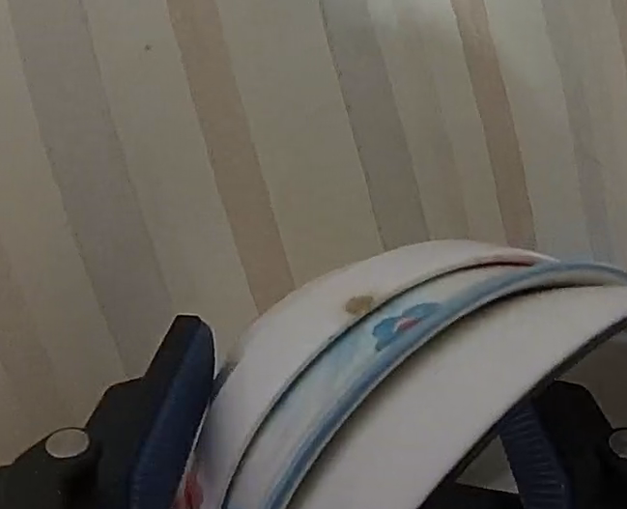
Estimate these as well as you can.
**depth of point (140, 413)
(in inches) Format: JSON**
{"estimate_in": 3.5}

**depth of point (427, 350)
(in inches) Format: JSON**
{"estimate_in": 3.0}

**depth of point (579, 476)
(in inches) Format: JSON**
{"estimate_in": 2.8}

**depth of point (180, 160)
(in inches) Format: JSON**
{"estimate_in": 5.4}

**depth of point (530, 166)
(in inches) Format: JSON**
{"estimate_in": 7.3}

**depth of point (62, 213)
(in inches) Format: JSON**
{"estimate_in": 5.1}

